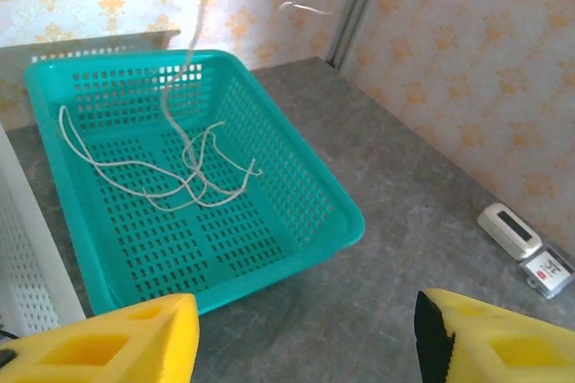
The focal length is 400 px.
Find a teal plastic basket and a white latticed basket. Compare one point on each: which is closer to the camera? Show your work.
Teal plastic basket: at (351, 218), depth ≈ 42.3 cm
White latticed basket: at (18, 244), depth ≈ 33.7 cm
Comparison: 33.7 < 42.3
Closer to the camera: white latticed basket
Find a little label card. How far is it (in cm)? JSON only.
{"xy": [548, 269], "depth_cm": 58.6}
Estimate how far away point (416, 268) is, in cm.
53.4
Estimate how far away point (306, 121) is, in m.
0.70
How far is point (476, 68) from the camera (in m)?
0.71
